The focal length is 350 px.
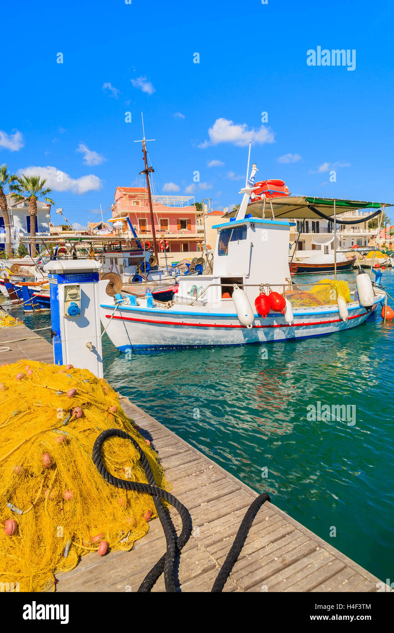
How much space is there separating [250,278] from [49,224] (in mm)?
33622

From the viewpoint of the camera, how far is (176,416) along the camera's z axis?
719cm

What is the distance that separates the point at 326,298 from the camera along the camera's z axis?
1373 centimetres

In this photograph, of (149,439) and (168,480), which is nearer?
(168,480)

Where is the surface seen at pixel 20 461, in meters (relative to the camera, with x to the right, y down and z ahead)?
(-1.38, 1.13, 2.70)

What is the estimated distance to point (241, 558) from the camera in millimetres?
2795

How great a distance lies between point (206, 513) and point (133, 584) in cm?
98

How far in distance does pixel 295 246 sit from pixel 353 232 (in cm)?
5549

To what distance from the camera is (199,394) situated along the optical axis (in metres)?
8.24

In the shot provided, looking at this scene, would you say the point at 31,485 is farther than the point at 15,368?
No

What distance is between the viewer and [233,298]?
11.2m

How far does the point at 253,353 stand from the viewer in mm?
11422

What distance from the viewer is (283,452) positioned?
5695 mm

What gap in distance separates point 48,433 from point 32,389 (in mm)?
738

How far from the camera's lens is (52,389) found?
11.4 feet

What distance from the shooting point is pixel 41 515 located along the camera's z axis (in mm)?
2680

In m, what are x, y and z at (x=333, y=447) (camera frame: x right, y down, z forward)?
(2.29, 2.20, 5.82)

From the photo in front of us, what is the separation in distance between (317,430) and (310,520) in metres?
2.37

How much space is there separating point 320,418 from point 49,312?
1951 cm

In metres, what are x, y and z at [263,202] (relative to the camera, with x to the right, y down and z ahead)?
(2.45, -4.22, 12.84)

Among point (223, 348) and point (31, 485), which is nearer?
point (31, 485)
